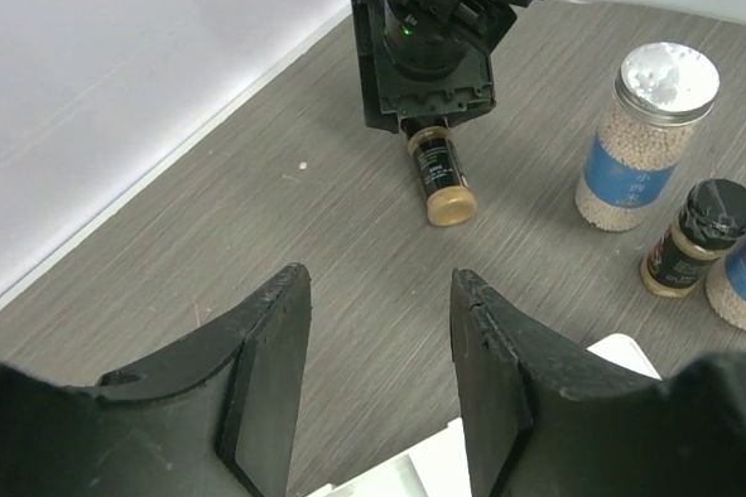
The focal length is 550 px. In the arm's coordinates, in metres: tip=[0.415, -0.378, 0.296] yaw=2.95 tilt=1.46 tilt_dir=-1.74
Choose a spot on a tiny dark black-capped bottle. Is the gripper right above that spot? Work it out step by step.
Tiny dark black-capped bottle: pixel (716, 220)
Spot straight below the gripper: (428, 445)
Error right in the image ≈ 0.181 m
Error up in the image ≈ 0.108 m
Image right, in the arm's axes = (cos(yaw), sin(yaw)) = (cos(2.95), sin(2.95)) = (-0.982, 0.190)
Image up, in the arm's axes = (-sin(yaw), cos(yaw)) = (-0.190, -0.982)
Move = error right × image right + error up × image up = 0.181 × (-0.982, 0.190) + 0.108 × (-0.190, -0.982) = (-0.198, -0.072) m
New position = tip + move = (0.415, -0.378) + (-0.198, -0.072) = (0.217, -0.450) m
Distance to move = √((-0.198)² + (-0.072)²) = 0.211 m
Lined up (within 0.02 m)? 0.211 ≥ 0.02, so no
